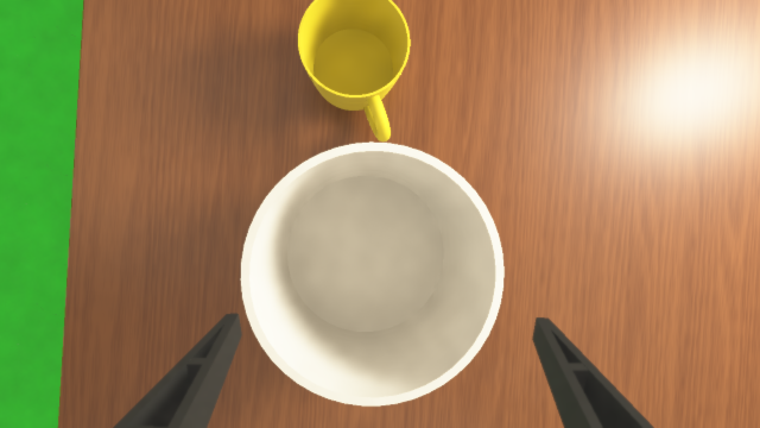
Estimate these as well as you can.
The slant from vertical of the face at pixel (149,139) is 90 deg.
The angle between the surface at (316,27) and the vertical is 4 deg.
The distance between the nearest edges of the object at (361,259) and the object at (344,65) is 1.7 centimeters.
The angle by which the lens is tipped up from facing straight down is 4 deg.
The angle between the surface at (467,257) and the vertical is 2 deg.
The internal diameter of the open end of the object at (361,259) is 13.9 centimeters.
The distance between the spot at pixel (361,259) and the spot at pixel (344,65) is 16.1 centimeters.
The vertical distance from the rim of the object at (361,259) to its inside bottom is 12.6 centimeters.
